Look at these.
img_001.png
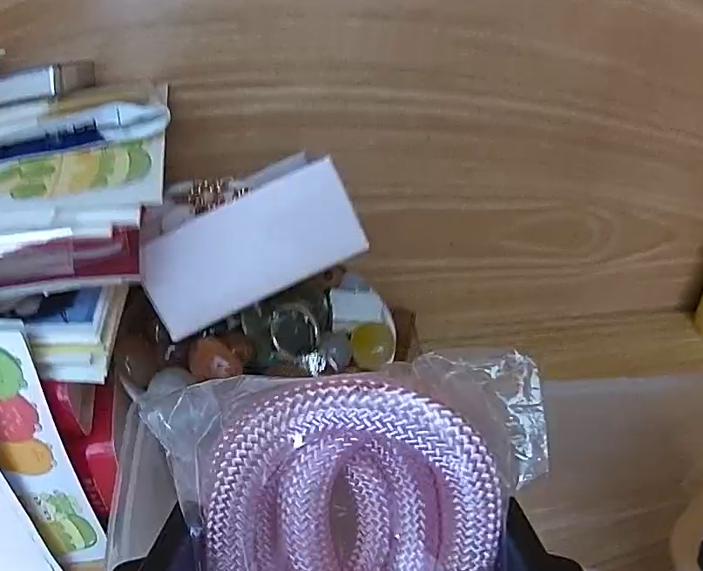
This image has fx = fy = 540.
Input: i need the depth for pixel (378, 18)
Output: Approx. 201 mm
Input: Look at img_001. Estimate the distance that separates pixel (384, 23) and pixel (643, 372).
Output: Approx. 241 mm
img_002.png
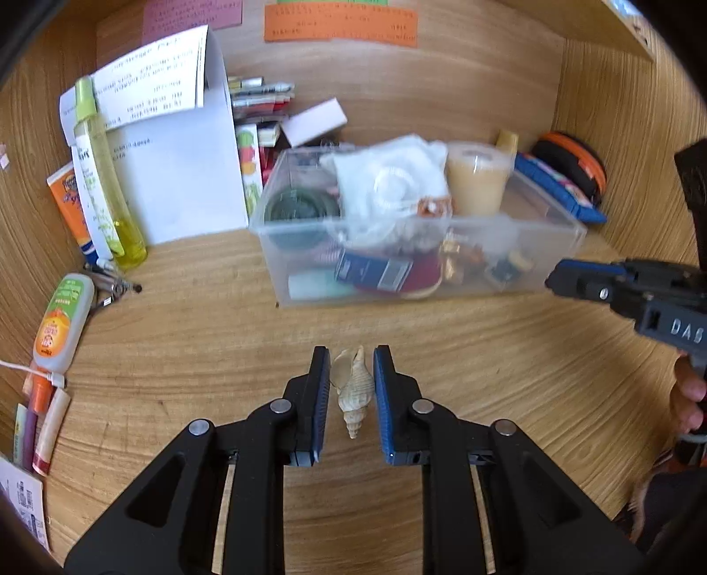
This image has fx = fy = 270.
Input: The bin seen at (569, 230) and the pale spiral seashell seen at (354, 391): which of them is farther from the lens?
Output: The bin
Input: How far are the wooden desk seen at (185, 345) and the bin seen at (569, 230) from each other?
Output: Approx. 306 mm
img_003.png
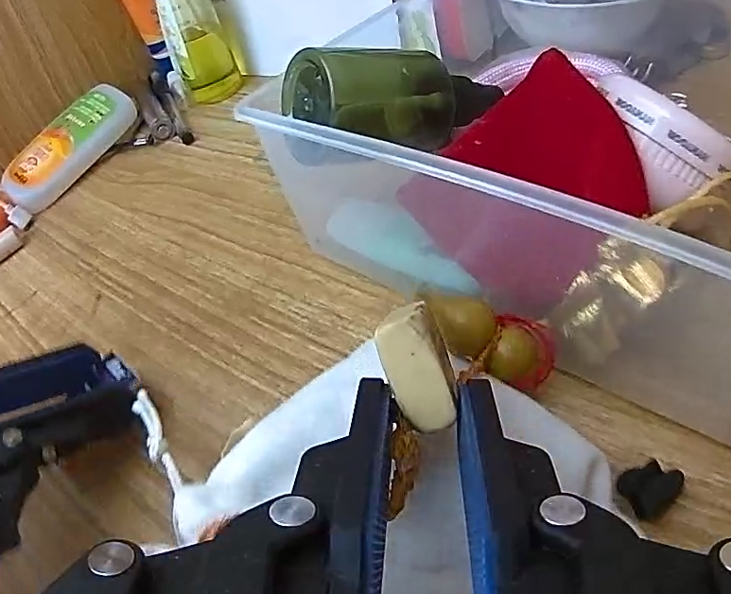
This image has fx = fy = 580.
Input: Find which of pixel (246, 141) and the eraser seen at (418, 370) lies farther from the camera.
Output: Pixel (246, 141)
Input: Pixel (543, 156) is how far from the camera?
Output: Approx. 176 mm
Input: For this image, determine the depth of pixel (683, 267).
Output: Approx. 109 mm
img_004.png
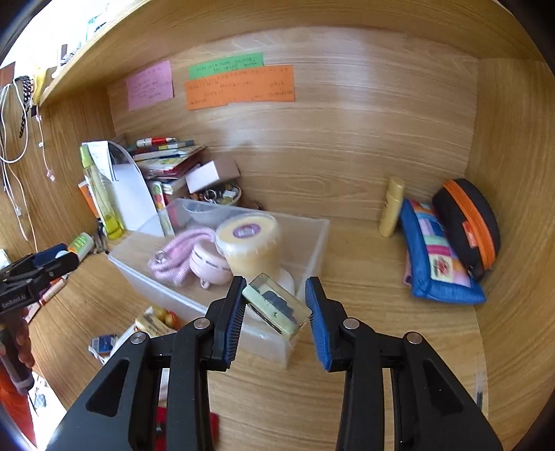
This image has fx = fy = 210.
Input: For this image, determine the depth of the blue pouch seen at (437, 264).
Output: Approx. 201 mm
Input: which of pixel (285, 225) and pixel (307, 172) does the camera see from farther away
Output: Pixel (307, 172)
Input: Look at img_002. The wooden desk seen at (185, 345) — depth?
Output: Approx. 167 mm
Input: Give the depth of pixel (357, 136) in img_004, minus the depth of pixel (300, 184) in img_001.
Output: 139 mm
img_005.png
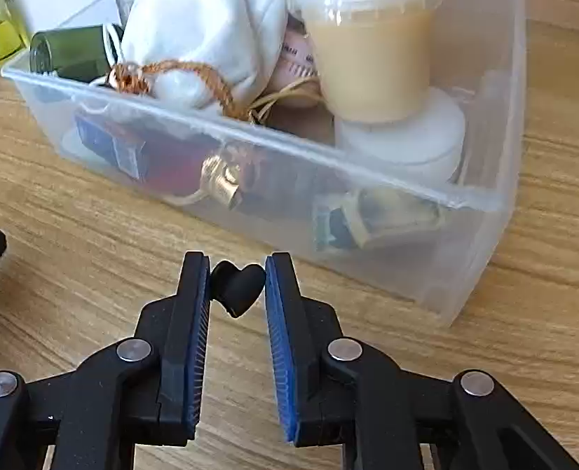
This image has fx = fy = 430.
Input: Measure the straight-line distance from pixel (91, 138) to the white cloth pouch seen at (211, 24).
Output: Approx. 87 mm
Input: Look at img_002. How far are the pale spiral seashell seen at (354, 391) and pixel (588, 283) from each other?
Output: Approx. 141 mm
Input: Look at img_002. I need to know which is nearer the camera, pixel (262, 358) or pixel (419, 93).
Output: Pixel (262, 358)
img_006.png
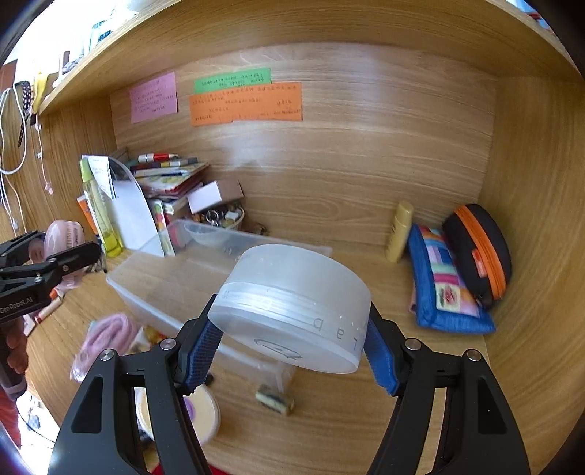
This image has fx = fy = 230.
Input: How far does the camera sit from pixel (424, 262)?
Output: Approx. 262 mm
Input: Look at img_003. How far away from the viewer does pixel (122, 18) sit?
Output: Approx. 393 mm
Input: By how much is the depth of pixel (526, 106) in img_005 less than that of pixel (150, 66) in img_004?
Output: 48 mm
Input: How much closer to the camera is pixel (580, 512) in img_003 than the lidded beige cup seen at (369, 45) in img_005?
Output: 75 mm
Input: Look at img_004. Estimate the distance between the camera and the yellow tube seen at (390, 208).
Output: Approx. 303 mm
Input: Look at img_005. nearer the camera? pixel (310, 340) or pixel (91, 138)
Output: Pixel (310, 340)
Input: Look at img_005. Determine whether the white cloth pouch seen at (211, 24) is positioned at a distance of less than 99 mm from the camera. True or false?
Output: False
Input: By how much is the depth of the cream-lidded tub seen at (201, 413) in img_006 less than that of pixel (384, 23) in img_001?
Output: 76 mm
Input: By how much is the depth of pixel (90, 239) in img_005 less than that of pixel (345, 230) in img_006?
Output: 186 mm
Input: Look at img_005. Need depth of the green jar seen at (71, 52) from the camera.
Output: Approx. 194 mm
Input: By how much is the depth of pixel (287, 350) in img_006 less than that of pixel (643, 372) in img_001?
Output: 201 mm
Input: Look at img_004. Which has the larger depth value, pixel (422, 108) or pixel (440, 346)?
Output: Pixel (422, 108)
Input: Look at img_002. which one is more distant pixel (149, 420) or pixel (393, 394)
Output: Pixel (149, 420)
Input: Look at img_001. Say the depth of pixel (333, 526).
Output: Approx. 105 mm
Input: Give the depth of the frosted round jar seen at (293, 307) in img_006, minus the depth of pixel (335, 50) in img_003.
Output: -115 mm
